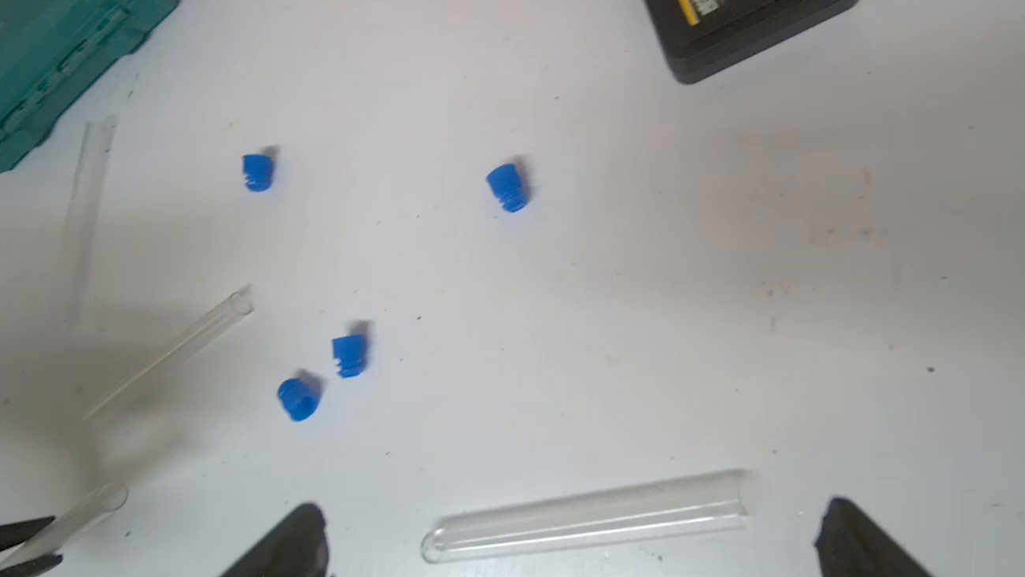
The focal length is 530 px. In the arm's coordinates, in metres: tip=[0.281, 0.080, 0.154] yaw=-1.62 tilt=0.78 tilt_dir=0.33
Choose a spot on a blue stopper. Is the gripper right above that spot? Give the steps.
Blue stopper: pixel (503, 179)
Spot straight below the gripper: (677, 446)
Gap right in the image ~ -0.082 m
Gap up in the image ~ 0.118 m
Image right, in the arm's axes = (cos(yaw), sin(yaw)) = (cos(-1.62), sin(-1.62)) = (-0.049, -0.999)
Image up, in the arm's axes = (-sin(yaw), cos(yaw)) = (0.999, -0.049)
Move = gap right * image right + gap up * image up = -0.082 * (-0.049, -0.999) + 0.118 * (0.999, -0.049) = (0.122, 0.076) m
Goal = tip + move = (0.281, 0.080) + (0.122, 0.076) = (0.403, 0.156) m
Distance to move = sqrt(0.122**2 + 0.076**2) = 0.144 m
Lined up (within 0.02 m)? 0.144 >= 0.02, so no
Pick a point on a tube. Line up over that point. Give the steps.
Tube: pixel (687, 504)
Spot straight below the gripper: (677, 446)
Gap right in the image ~ 0.003 m
Gap up in the image ~ -0.022 m
Image right, in the arm's axes = (cos(yaw), sin(yaw)) = (cos(-1.62), sin(-1.62)) = (-0.049, -0.999)
Image up, in the arm's axes = (-sin(yaw), cos(yaw)) = (0.999, -0.049)
Move = gap right * image right + gap up * image up = 0.003 * (-0.049, -0.999) + (-0.022) * (0.999, -0.049) = (-0.022, -0.002) m
Goal = tip + move = (0.281, 0.080) + (-0.022, -0.002) = (0.259, 0.078) m
Distance to move = sqrt((-0.022)**2 + (-0.002)**2) = 0.022 m
Lined up already (within 0.02 m)? 0.022 >= 0.02, so no
